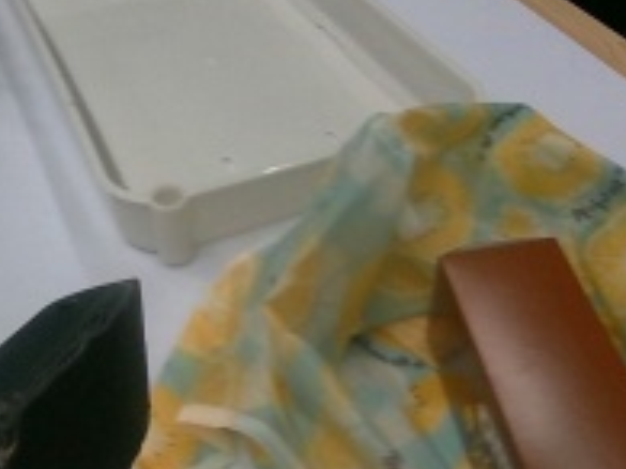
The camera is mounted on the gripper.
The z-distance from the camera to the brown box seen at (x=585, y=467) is 19.8 centimetres.
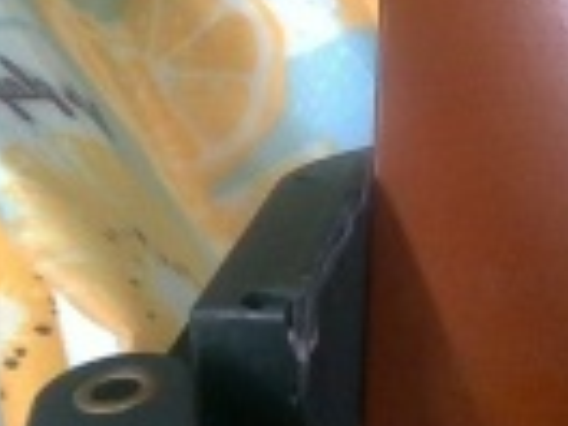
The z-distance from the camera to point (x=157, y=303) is 8.9 centimetres.
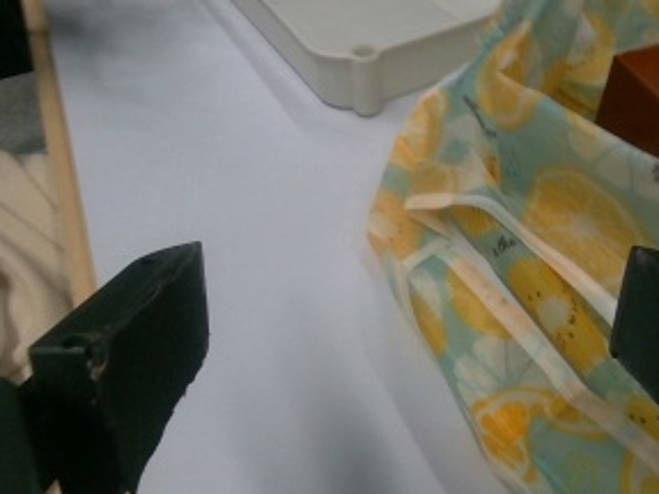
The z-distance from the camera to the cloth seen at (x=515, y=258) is 18.5 centimetres.
